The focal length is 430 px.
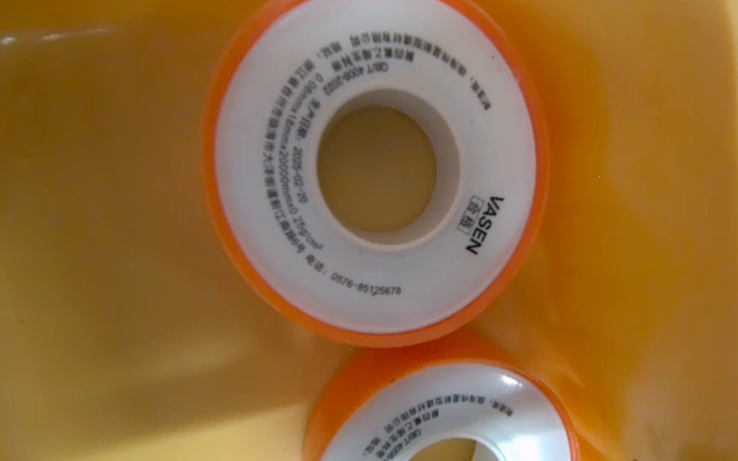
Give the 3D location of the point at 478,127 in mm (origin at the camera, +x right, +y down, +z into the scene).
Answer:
(25, -21, 93)

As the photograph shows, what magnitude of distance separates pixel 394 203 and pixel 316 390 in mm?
51

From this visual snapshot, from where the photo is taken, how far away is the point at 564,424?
0.100 m

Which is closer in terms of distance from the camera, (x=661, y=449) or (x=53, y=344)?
(x=661, y=449)

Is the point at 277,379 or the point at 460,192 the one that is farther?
the point at 277,379

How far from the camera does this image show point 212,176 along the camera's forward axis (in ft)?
0.295

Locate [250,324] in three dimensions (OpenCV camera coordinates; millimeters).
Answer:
(-29, 22, 113)

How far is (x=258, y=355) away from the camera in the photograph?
114 mm

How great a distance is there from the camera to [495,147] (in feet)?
0.307

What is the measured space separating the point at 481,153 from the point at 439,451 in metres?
0.077

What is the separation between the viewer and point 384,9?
0.289ft

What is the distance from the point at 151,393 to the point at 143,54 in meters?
0.073

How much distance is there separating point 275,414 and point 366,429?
31 mm

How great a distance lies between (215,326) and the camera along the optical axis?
11.3 centimetres

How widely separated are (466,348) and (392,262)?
30 millimetres

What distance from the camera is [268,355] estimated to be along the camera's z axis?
114mm

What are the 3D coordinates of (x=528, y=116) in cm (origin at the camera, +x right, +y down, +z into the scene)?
(3.6, -2.4, 9.4)

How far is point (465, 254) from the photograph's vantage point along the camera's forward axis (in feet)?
0.311

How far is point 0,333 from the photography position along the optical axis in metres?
0.110

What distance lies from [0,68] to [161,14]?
0.033 meters

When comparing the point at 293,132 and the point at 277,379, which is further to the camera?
the point at 277,379
